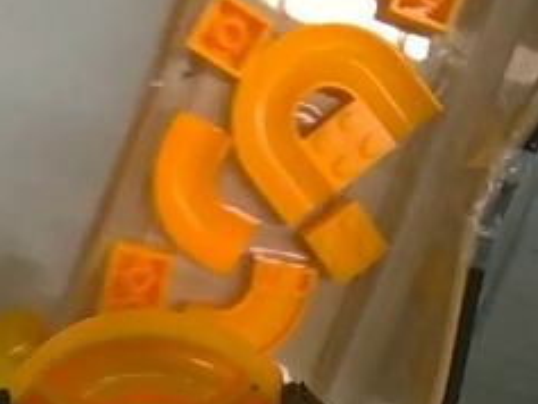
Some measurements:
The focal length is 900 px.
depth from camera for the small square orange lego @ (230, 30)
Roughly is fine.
The small square orange lego @ (230, 30) sits about 22 cm away.

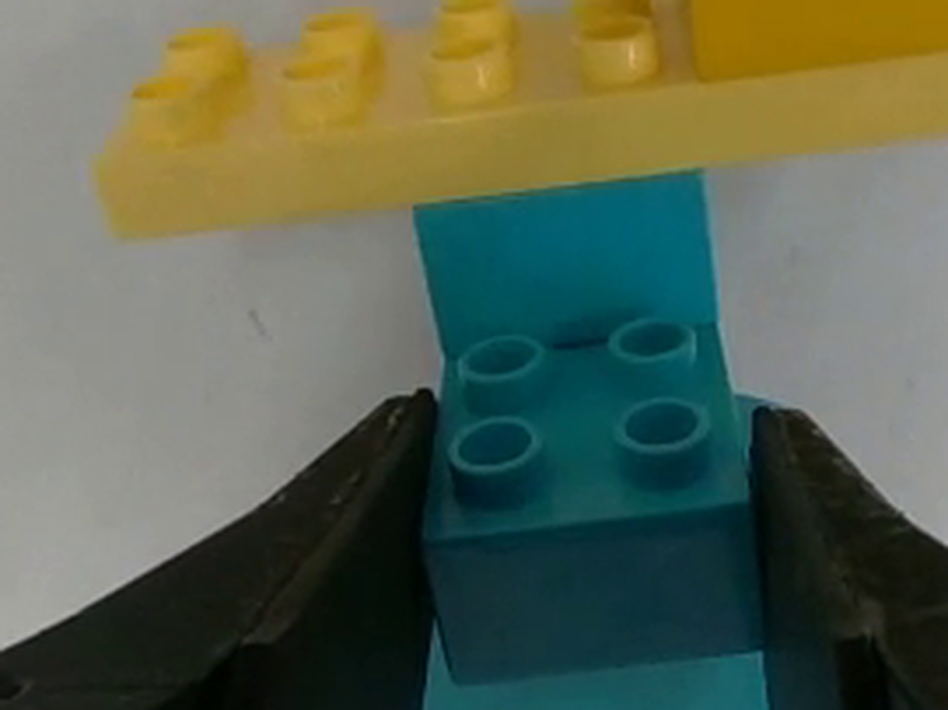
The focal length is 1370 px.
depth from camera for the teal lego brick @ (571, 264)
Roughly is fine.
The teal lego brick @ (571, 264) sits about 15 cm away.

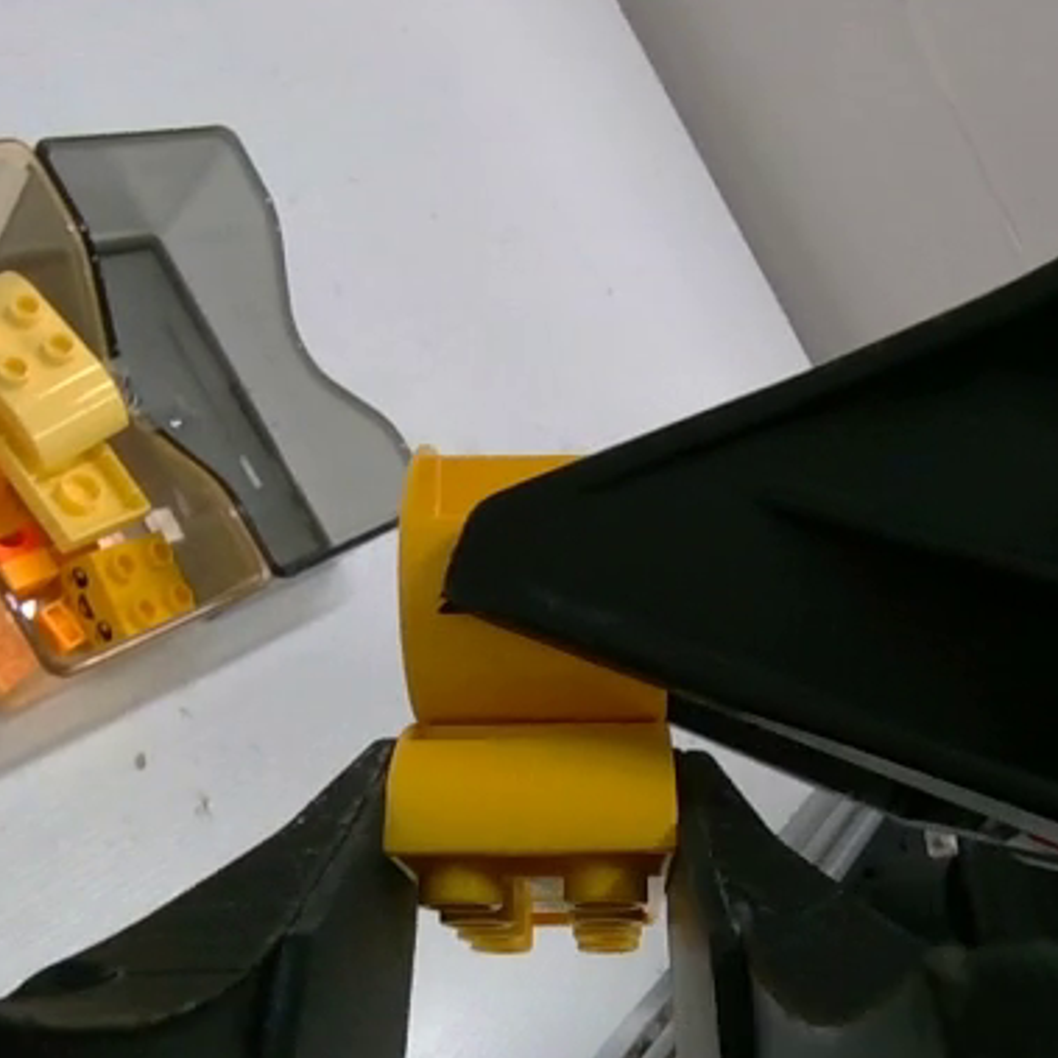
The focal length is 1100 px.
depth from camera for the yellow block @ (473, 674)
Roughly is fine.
The yellow block @ (473, 674) sits about 13 cm away.

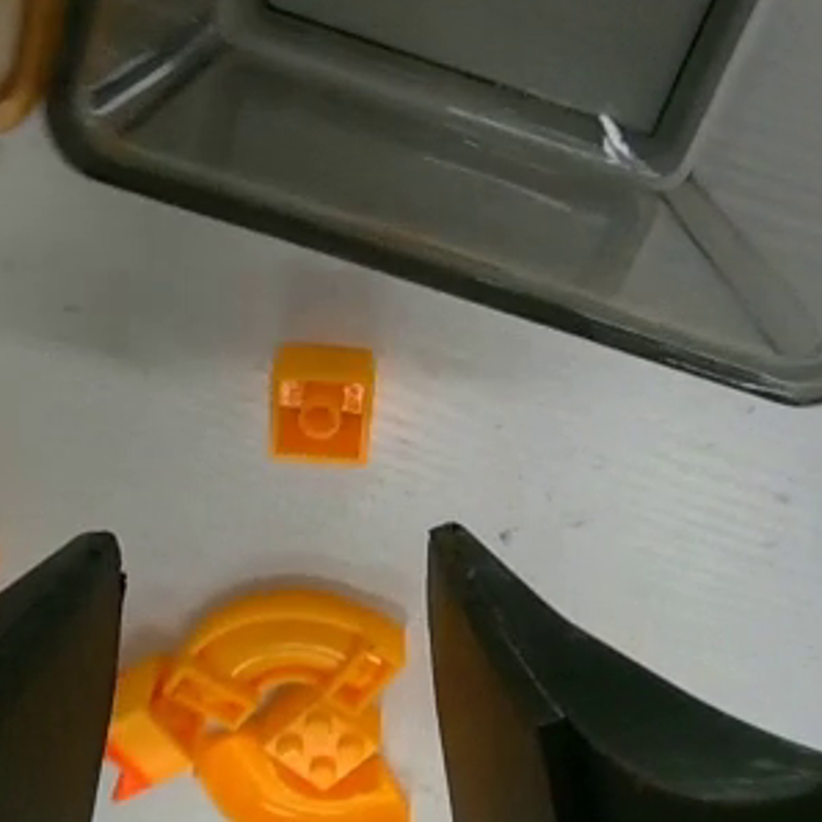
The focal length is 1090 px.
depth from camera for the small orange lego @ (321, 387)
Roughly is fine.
The small orange lego @ (321, 387) sits about 17 cm away.

